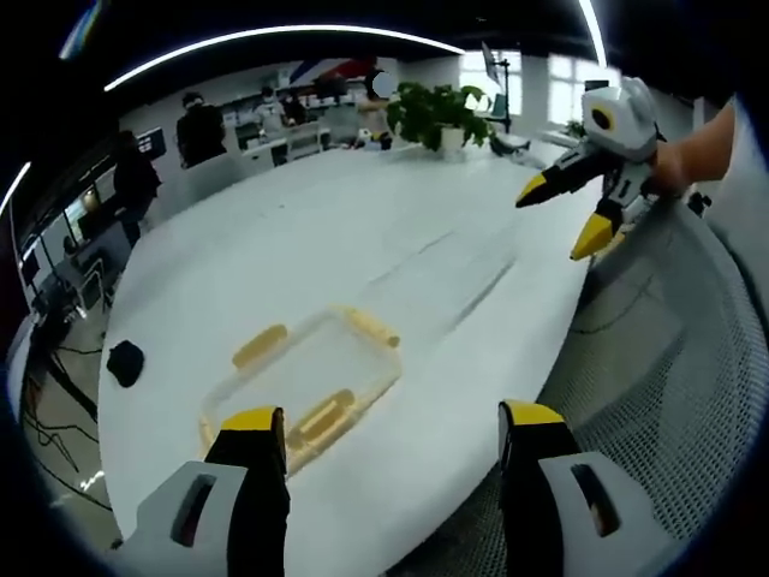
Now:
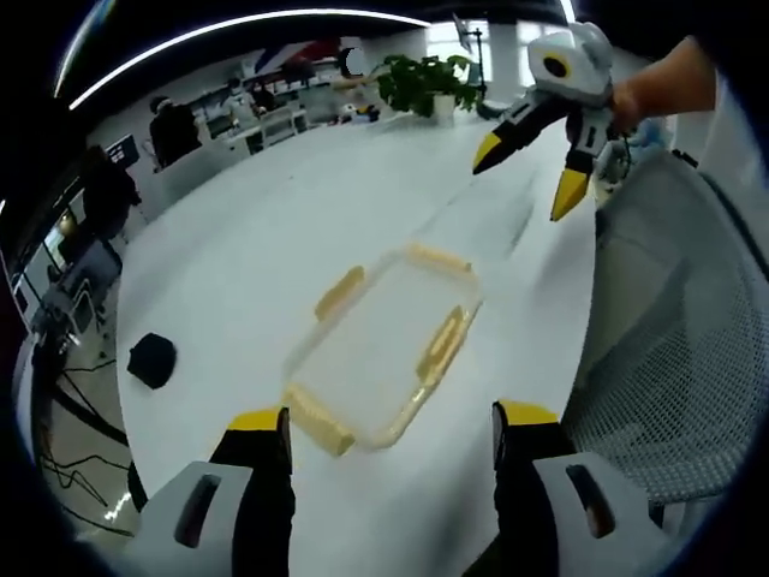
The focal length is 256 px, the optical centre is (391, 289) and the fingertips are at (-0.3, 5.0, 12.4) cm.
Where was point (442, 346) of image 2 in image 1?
[317, 425]
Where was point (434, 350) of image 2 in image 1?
[304, 428]
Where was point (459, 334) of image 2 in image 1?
[347, 414]
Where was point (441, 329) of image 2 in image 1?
[316, 410]
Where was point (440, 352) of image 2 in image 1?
[314, 430]
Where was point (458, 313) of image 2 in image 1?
[344, 396]
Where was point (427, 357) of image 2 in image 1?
[295, 433]
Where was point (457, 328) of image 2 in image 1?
[342, 410]
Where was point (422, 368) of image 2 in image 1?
[291, 441]
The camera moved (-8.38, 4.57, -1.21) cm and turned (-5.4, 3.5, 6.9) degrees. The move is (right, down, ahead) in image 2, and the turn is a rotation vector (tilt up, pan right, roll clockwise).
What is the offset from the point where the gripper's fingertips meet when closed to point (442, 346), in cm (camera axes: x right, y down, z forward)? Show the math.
Match in image 1: (317, 425)
Lens distortion: too large to triangulate
Depth by eye ~ 16.7 cm
Right of the camera ~ 3.5 cm
Down from the camera ~ 3.9 cm
Offset = (right, down, depth) - fingertips = (3.5, 3.9, 16.7) - (-0.3, 5.0, 12.4) = (3.8, -1.1, 4.3) cm
Between the fingers? no
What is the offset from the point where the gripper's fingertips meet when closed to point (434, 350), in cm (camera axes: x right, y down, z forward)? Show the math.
Match in image 1: (304, 428)
Lens distortion: too large to triangulate
Depth by eye ~ 16.2 cm
Right of the camera ~ 2.8 cm
Down from the camera ~ 4.0 cm
Offset = (right, down, depth) - fingertips = (2.8, 4.0, 16.2) - (-0.3, 5.0, 12.4) = (3.1, -1.0, 3.8) cm
Between the fingers? no
